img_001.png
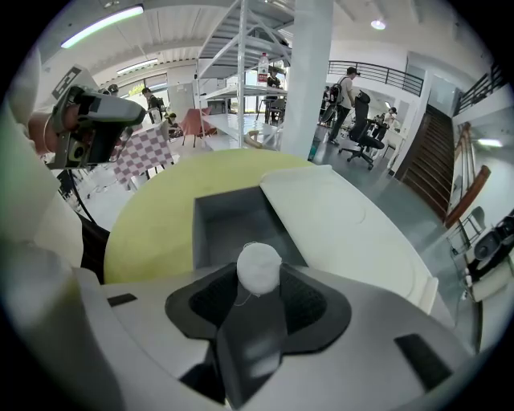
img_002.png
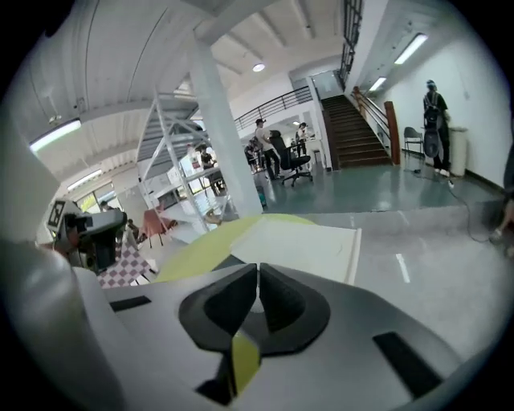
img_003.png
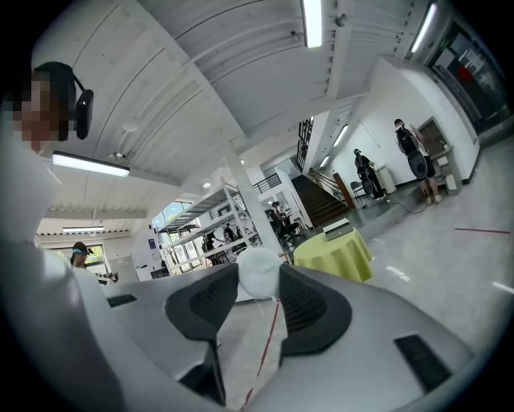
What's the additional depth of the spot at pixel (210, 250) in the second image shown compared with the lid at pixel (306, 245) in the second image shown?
Looks like 20.5 centimeters.
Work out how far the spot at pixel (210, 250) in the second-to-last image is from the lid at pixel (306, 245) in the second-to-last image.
Close to 35.5 centimeters.
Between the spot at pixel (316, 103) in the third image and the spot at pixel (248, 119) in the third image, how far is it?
The distance is about 146.9 centimeters.
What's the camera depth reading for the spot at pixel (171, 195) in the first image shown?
Roughly 24.1 centimeters from the viewpoint.
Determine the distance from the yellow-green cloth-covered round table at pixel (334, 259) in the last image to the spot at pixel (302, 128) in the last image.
About 509.1 centimeters apart.
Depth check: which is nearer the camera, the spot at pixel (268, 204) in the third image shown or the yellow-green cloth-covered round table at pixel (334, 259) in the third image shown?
The closer one is the yellow-green cloth-covered round table at pixel (334, 259) in the third image shown.
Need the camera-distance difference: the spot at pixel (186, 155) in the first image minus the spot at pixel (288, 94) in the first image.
By about 130.2 centimeters.
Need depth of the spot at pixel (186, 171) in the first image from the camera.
About 31.7 centimeters from the camera.
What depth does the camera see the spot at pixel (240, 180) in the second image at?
Depth: 126.6 centimeters.
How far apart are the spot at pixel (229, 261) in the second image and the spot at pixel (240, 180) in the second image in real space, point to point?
Just about 109.9 centimeters.
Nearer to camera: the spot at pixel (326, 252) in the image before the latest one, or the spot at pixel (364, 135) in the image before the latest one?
It's the spot at pixel (326, 252) in the image before the latest one.
